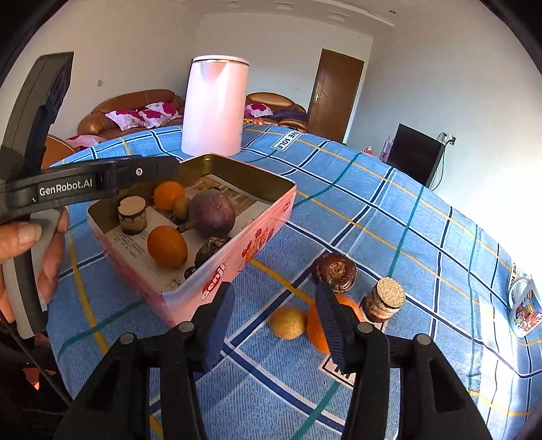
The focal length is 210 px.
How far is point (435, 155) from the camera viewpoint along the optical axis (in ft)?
3.569

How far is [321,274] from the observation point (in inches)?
6.96

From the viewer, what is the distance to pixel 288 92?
3431 mm

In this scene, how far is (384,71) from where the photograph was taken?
2.159 m

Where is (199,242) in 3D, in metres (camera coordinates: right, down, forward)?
(-0.075, 0.009, 0.200)

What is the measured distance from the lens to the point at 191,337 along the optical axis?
69 millimetres

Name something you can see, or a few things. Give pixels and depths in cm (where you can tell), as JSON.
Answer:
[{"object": "pink tin tray", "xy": [244, 261], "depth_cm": 18.2}, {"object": "large purple fruit", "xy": [211, 212], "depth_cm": 18.1}, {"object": "tall pink kettle", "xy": [214, 105], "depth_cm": 32.9}, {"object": "yellow fruit", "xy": [287, 322], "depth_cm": 13.4}, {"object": "dark brown fruit", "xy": [211, 248]}, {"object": "printed mug", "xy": [525, 310]}]

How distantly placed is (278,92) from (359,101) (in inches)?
64.14

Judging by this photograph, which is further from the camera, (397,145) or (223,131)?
(397,145)

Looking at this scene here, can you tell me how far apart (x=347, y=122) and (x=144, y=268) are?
15.078 ft

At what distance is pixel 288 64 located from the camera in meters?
3.053

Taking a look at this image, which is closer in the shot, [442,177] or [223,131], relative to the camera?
[223,131]

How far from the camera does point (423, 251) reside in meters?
0.263

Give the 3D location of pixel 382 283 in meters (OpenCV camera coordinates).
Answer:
(0.097, 0.045, 0.164)

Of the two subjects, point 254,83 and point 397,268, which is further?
point 254,83

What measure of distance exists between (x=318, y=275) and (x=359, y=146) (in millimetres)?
3705

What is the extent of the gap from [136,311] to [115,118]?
2.428 metres

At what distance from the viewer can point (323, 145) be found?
416mm
